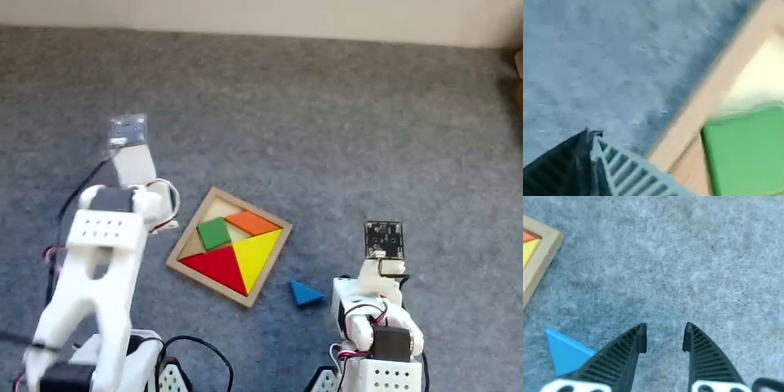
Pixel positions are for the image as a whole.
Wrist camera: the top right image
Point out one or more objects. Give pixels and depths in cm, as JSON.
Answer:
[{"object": "green square", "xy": [749, 152], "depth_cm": 18.1}]

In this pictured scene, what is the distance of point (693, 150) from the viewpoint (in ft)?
0.587

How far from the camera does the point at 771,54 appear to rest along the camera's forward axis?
18.4 cm

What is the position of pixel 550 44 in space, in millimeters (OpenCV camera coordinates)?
(-42, -22, 172)

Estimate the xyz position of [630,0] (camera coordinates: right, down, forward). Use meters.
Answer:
(-0.009, -0.040, 0.175)

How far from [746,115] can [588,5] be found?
3.08 inches

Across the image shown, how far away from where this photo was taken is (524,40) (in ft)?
0.560

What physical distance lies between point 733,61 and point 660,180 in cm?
8.3

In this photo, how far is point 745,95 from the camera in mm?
186

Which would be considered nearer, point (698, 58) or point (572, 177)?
point (572, 177)

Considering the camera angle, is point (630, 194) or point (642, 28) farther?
point (642, 28)

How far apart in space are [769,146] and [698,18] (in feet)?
0.196

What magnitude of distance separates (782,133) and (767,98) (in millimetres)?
16

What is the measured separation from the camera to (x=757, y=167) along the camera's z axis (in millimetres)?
182

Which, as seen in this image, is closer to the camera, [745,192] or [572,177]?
[572,177]

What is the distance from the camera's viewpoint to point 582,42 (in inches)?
6.86

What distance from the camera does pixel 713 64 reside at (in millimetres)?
184

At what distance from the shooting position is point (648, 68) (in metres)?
0.180
